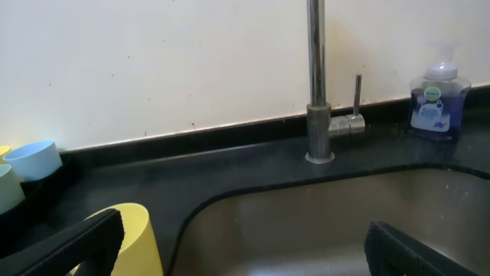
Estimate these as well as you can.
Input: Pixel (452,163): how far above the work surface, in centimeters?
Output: 0.0 cm
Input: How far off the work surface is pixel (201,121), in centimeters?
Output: 6.1 cm
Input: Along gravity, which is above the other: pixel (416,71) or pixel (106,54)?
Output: Pixel (106,54)
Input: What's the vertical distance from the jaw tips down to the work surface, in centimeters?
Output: 17.0 cm
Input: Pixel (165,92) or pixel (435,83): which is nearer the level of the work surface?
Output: Pixel (435,83)
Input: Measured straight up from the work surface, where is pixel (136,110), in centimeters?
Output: 10.6 cm
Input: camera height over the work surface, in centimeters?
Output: 24.5 cm
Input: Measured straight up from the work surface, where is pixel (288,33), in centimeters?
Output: 19.5 cm
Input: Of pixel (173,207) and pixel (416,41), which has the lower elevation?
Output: Pixel (173,207)
